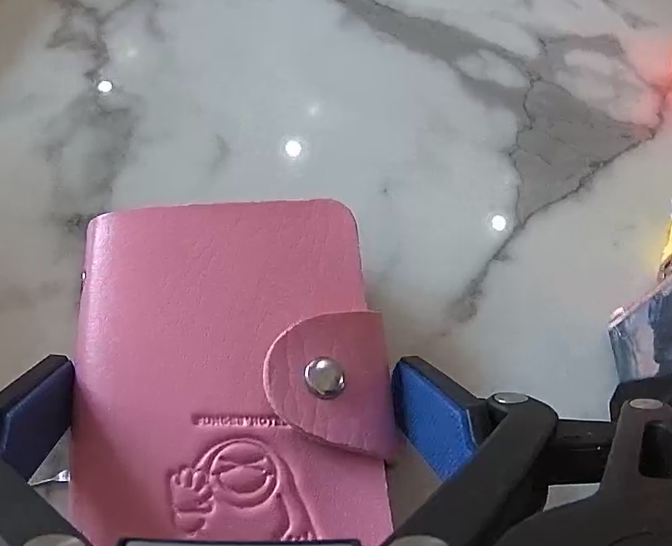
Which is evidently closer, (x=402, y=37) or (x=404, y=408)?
(x=404, y=408)

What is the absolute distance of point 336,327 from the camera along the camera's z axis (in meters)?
0.140

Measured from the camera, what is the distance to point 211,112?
202mm

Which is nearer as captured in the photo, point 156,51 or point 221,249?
point 221,249

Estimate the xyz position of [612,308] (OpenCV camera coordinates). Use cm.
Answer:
(9.0, 1.3, 18.8)

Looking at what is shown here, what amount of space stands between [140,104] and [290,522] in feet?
0.482

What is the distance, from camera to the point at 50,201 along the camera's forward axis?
177 mm

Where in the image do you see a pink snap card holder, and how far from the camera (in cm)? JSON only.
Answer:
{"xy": [221, 315], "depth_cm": 13.8}

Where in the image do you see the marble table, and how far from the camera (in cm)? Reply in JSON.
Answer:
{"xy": [321, 41], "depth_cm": 22.6}

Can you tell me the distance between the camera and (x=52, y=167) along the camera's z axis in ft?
0.600

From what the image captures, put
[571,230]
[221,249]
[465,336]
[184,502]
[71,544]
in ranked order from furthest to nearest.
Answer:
[571,230]
[465,336]
[221,249]
[184,502]
[71,544]

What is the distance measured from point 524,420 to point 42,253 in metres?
0.139

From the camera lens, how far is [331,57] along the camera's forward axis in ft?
0.731

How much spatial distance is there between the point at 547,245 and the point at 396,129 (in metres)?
0.065

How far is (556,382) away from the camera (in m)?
0.174

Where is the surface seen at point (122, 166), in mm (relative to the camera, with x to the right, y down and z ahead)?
(-67, -33, 187)

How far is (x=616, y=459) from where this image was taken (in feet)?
0.270

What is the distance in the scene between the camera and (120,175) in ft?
0.608

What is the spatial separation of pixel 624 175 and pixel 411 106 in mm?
86
